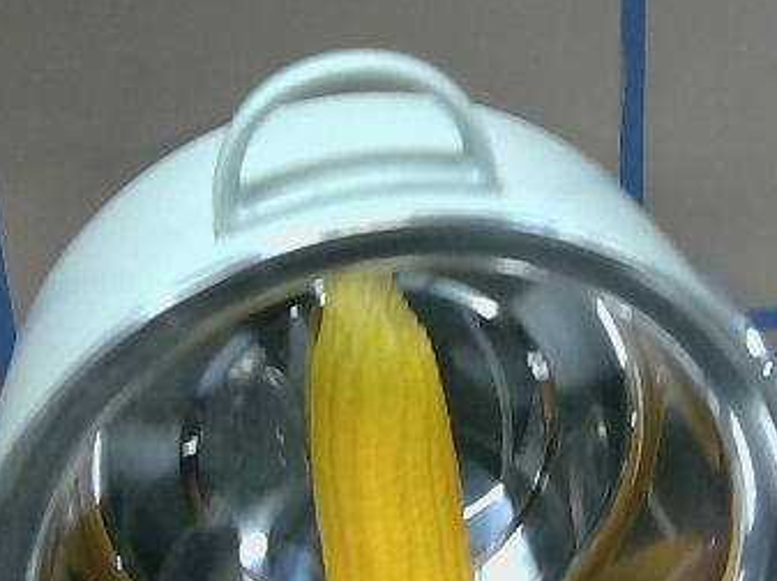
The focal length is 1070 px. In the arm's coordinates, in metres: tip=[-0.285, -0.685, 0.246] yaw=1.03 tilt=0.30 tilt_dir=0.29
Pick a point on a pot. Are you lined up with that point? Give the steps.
Pot: at (625, 425)
Going straight down, the gripper lands at: (359, 127)
Error right in the picture ≈ 0.080 m
Error up in the picture ≈ -0.094 m
Picture right, in the arm's axes = (cos(yaw), sin(yaw)) = (cos(1.03), sin(1.03)) = (0.515, 0.857)
Picture up, in the arm's axes = (-sin(yaw), cos(yaw)) = (-0.857, 0.515)
Move = error right · picture right + error up · picture up = 0.080 · (0.515, 0.857) + (-0.094) · (-0.857, 0.515) = (0.122, 0.020) m
Target = tip + move = (-0.285, -0.685) + (0.122, 0.020) = (-0.163, -0.665) m
Distance to move = √(0.122² + 0.020²) = 0.124 m
Lined up (within 0.02 m)? 0.124 ≥ 0.02, so no
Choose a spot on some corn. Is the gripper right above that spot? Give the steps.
Corn: at (386, 478)
Going straight down, the gripper lands at: (359, 127)
Error right in the picture ≈ -0.007 m, after correcting for the viewing angle (in raw pixels, the point is right of the landing spot)
Error up in the picture ≈ -0.086 m
Picture right, in the arm's axes = (cos(yaw), sin(yaw)) = (cos(1.03), sin(1.03)) = (0.515, 0.857)
Picture up, in the arm's axes = (-sin(yaw), cos(yaw)) = (-0.857, 0.515)
Move = error right · picture right + error up · picture up = -0.007 · (0.515, 0.857) + (-0.086) · (-0.857, 0.515) = (0.070, -0.050) m
Target = tip + move = (-0.285, -0.685) + (0.070, -0.050) = (-0.215, -0.735) m
Distance to move = √(0.070² + (-0.050)²) = 0.086 m
Lined up (within 0.02 m)? 0.086 ≥ 0.02, so no
